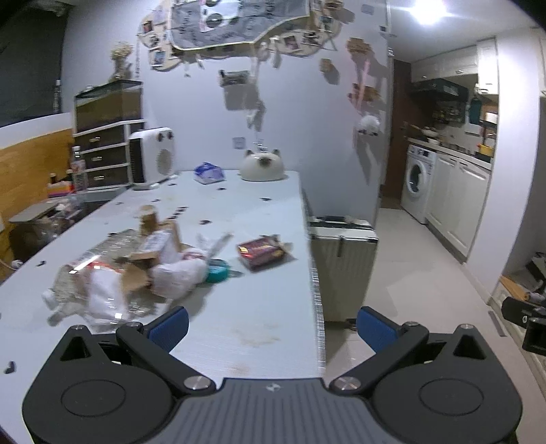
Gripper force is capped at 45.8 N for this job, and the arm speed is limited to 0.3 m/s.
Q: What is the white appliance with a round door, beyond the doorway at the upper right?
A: It is a front-loading washing machine.
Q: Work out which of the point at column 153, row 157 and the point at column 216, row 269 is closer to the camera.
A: point at column 216, row 269
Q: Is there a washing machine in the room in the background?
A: Yes, there is.
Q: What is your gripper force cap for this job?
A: 45.8 N
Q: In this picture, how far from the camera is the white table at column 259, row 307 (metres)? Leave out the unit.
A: 0.359
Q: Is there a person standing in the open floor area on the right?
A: No, nobody is there.
